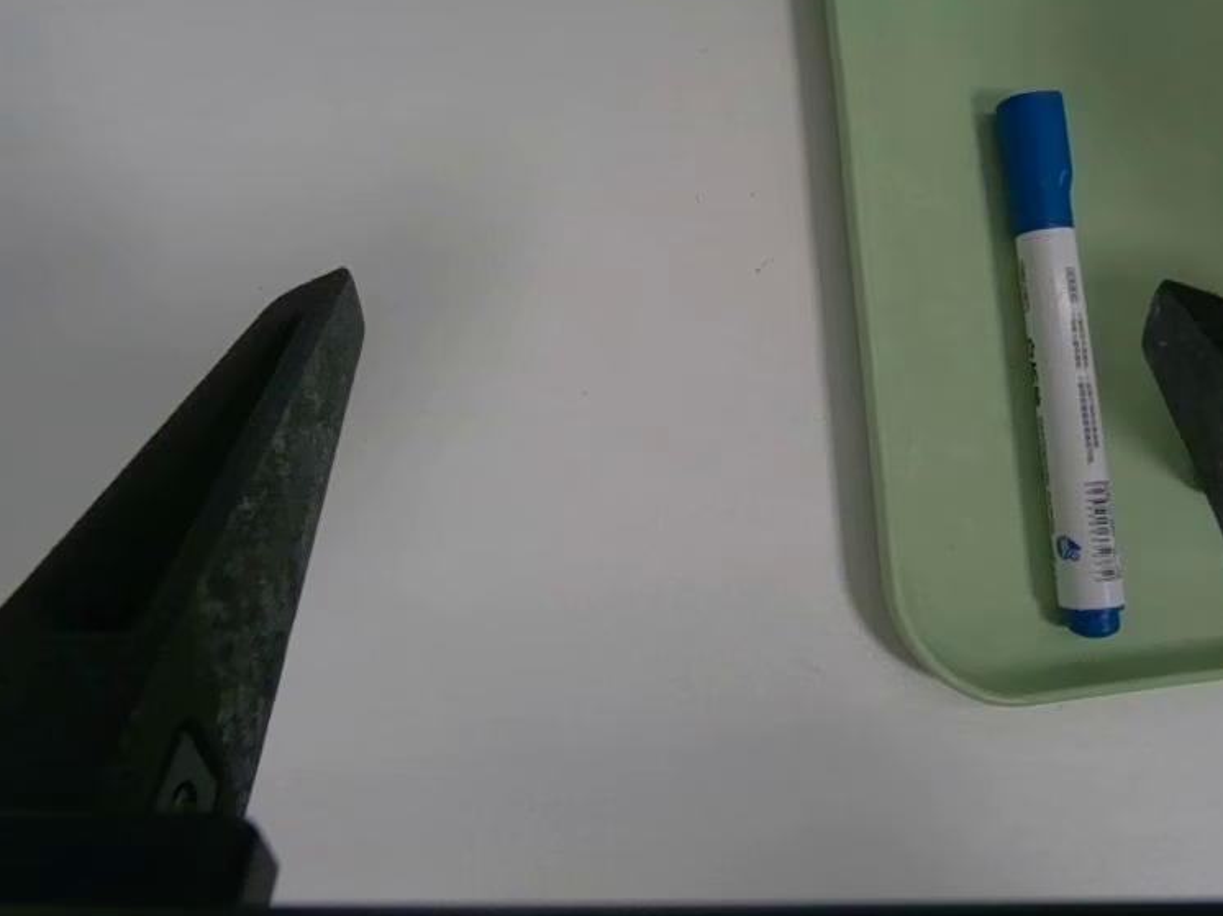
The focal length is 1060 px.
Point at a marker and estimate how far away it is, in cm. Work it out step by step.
Pixel: (1030, 115)
Edges: (1026, 94), (1098, 637)
Size in the image = √((1098 − 1026)² + (637 − 94)²) = 548 px
Physical size ≈ 14.3 cm
Distance = focal length × physical size ÷ size in the image = 1060 × 14.3 ÷ 548 = 27.7 cm
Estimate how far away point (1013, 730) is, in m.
0.28
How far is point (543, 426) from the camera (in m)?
0.27
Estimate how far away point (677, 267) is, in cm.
27.8
